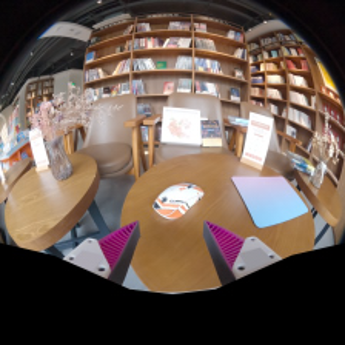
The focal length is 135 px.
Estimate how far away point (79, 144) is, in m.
1.24
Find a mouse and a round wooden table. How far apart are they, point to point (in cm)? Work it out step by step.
Mouse: at (179, 200), depth ≈ 27.3 cm
Round wooden table: at (147, 231), depth ≈ 23.9 cm
Gap in the image plane ≈ 8.4 cm
Depth gap = 27.3 − 23.9 = 3.4 cm
Total distance = √(gap in the image plane² + depth gap²) = √(8.4² + 3.4²) = 9.1 cm
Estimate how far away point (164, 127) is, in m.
0.93
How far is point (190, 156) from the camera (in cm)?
53.8
